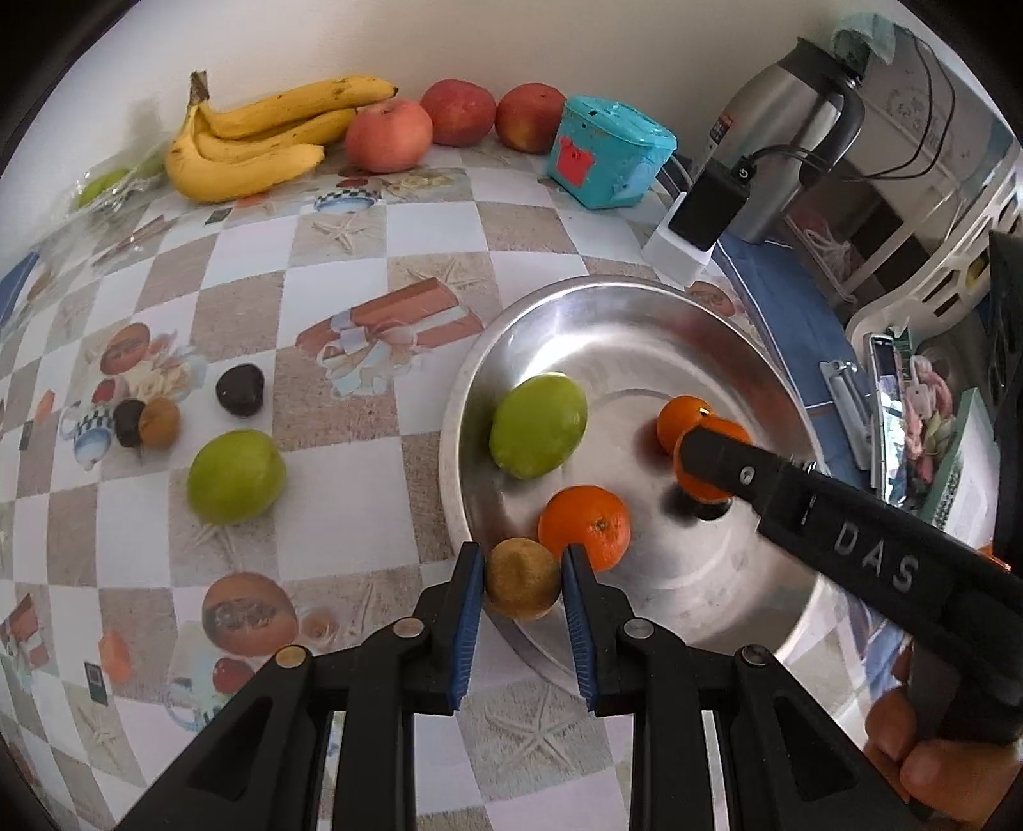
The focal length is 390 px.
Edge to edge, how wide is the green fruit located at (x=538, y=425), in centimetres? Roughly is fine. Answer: 5 cm
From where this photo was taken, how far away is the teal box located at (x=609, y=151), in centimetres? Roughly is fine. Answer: 23 cm
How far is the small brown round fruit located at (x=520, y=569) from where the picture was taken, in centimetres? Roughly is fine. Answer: 11 cm
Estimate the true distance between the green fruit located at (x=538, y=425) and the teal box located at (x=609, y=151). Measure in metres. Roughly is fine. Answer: 0.23 m
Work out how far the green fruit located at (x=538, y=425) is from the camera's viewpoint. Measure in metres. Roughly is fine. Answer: 0.16 m
